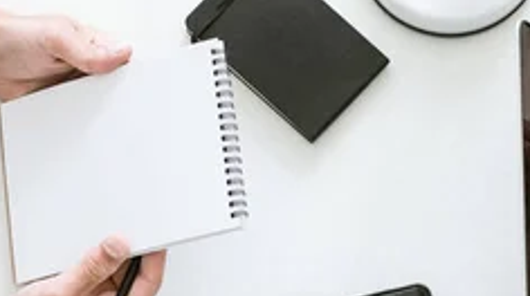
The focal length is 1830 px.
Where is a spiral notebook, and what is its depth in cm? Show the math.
Location: (124, 160)
Edge pixels: (10, 216), (234, 104)
Size in the image = sqrt((234 - 10)^2 + (216 - 104)^2) = 250 px
True size: about 18.8 cm
Distance from the camera = focal length * true size / size in the image = 1830 * 18.8 / 250 = 137.6 cm
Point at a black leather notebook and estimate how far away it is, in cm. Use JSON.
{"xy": [286, 43], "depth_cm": 145.5}
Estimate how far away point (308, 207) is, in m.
1.456
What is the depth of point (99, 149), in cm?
137.7
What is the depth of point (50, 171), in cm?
139.6
